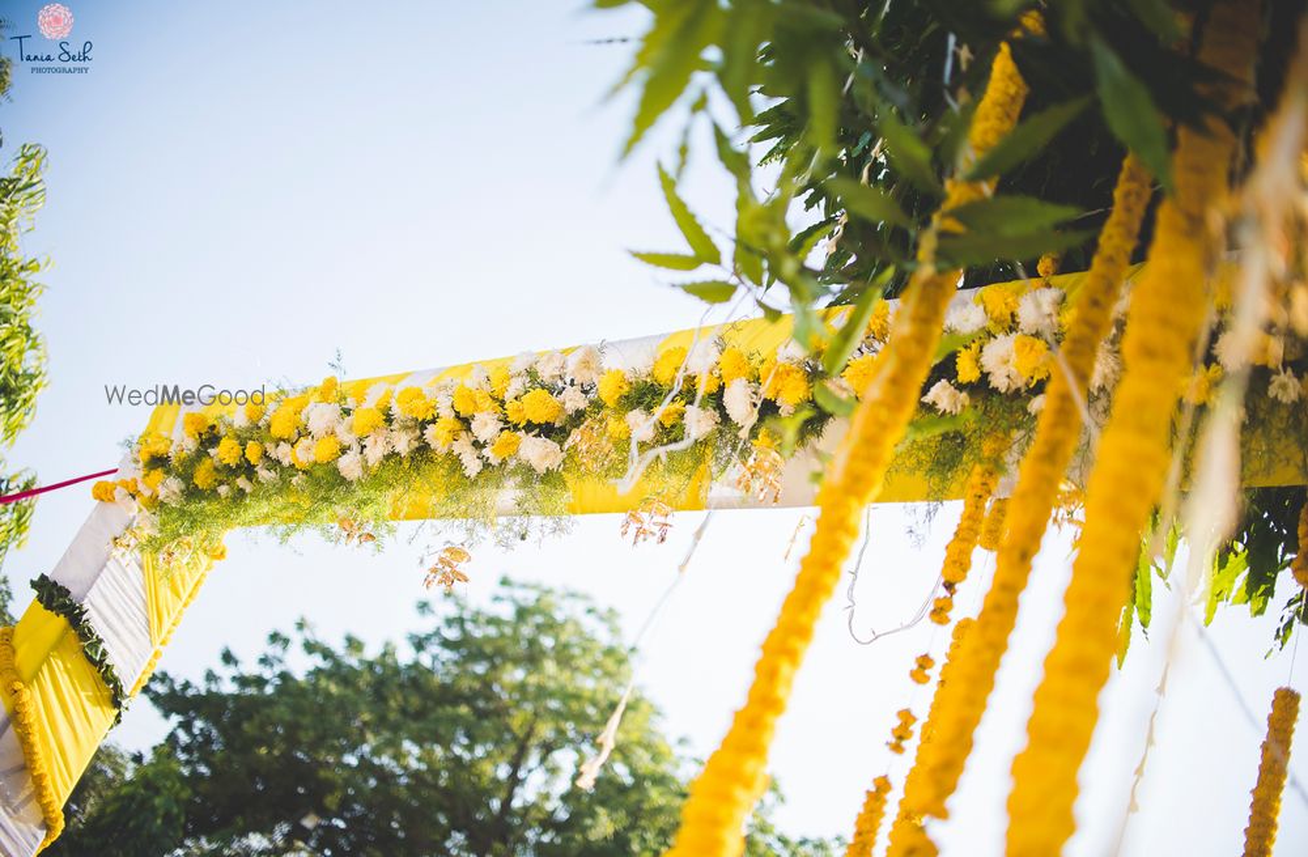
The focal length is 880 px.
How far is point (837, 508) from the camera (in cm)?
123.9
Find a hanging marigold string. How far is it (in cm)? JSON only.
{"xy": [1030, 500], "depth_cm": 127.8}
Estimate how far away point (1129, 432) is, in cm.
106.8
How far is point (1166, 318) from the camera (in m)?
1.101
